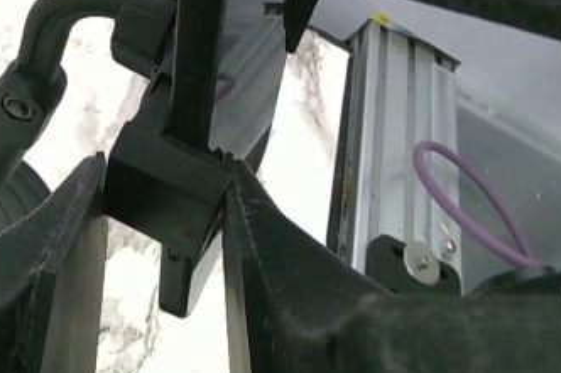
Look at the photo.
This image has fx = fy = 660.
(1) Distance of the phone at pixel [239, 61] from the gripper fingertips in metres? Leave out the unit.
Solution: 0.033
(2) Sideways adjustment for the aluminium rail at pixel [394, 154] in metres?
Solution: right 0.154
(3) Question for the scene: gripper goes 0.13 m ahead in its facing direction — is the aluminium rail at pixel [394, 154] still beyond it? Answer yes or no.
Solution: yes
